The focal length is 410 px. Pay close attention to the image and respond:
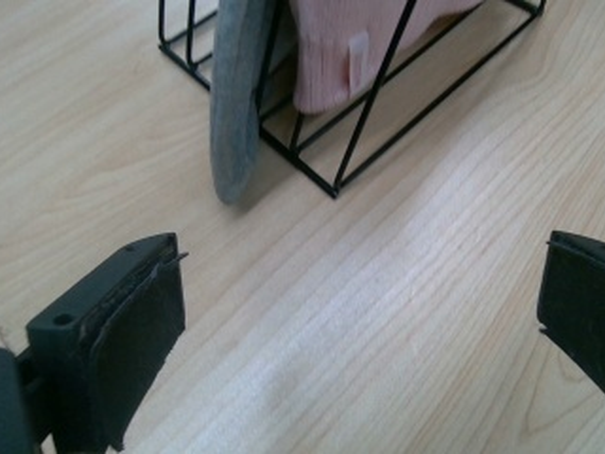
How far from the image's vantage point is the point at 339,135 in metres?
0.227

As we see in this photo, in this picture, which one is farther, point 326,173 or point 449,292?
point 326,173

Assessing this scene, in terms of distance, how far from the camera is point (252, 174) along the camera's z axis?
220mm

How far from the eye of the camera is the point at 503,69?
0.239 meters

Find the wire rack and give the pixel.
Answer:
(337, 186)

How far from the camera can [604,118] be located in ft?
0.717

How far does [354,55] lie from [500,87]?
0.374 ft

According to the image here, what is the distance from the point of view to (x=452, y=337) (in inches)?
6.88

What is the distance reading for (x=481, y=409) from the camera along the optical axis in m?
0.161

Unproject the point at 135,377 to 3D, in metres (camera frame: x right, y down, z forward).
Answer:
(-0.029, 0.026, 0.073)

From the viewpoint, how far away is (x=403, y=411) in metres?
0.164

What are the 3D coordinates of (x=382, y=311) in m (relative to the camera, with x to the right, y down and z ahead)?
(0.036, 0.038, 0.182)

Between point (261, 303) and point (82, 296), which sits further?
point (261, 303)

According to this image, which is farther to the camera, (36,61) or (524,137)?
(36,61)

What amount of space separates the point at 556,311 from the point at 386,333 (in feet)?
0.323

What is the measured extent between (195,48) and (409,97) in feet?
0.458

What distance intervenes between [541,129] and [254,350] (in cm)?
19.0

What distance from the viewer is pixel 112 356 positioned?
0.066 metres
